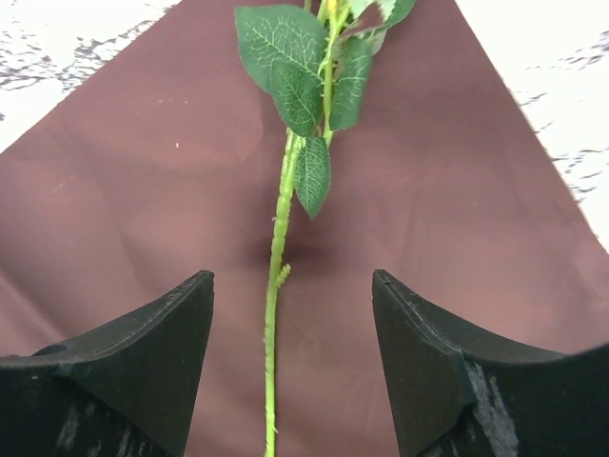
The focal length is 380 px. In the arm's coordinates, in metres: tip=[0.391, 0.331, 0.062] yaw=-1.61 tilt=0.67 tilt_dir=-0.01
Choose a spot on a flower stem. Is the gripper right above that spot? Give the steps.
Flower stem: at (278, 270)
Going straight down, the gripper lands at: (297, 253)
Error right in the picture ≈ -0.010 m
Error up in the picture ≈ -0.008 m
Picture right, in the arm's axes = (cos(yaw), sin(yaw)) = (cos(-1.61), sin(-1.61)) = (-0.039, -0.999)
Picture up, in the arm's axes = (-sin(yaw), cos(yaw)) = (0.999, -0.039)
Move = error right × picture right + error up × picture up = -0.010 × (-0.039, -0.999) + (-0.008) × (0.999, -0.039) = (-0.008, 0.010) m
Target = tip + move = (0.391, 0.331) + (-0.008, 0.010) = (0.383, 0.341) m
Distance to move = √((-0.008)² + 0.010²) = 0.013 m
Lined up (within 0.02 m)? 0.013 < 0.02, so yes
